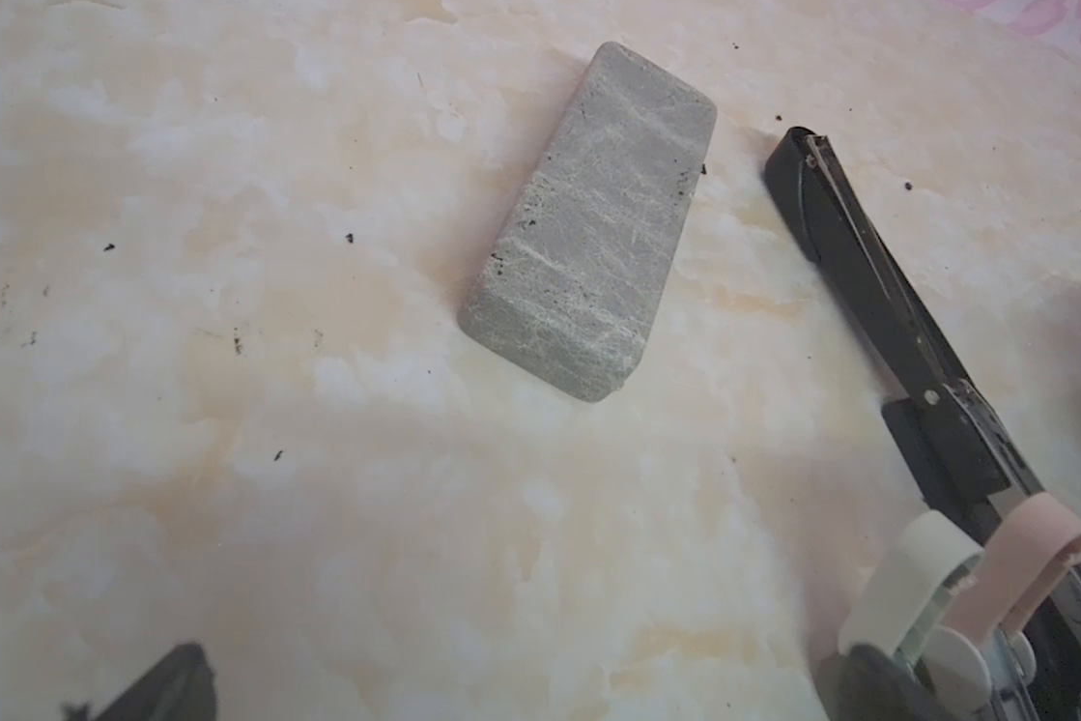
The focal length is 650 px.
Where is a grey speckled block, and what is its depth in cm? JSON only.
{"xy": [558, 309], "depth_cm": 22.8}
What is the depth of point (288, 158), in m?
0.266
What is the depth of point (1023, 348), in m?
0.355
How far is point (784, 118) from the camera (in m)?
0.390
